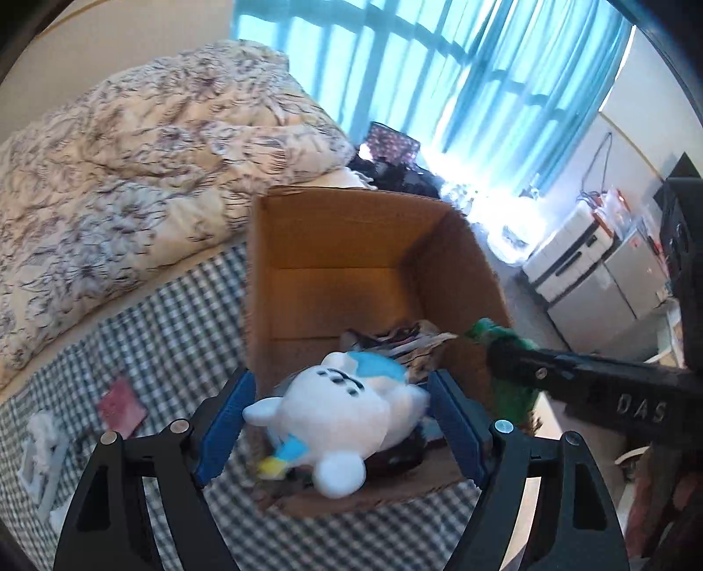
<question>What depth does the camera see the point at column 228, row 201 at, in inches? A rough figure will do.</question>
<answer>13</answer>
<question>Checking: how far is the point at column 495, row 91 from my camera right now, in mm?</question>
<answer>1198</answer>
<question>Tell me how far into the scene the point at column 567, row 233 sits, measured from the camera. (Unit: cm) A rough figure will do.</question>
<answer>97</answer>
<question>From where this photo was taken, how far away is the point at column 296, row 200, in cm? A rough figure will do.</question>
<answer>26</answer>
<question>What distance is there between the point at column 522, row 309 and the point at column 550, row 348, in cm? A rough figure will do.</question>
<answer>29</answer>
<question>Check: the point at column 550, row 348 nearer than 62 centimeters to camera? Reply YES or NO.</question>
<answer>NO</answer>
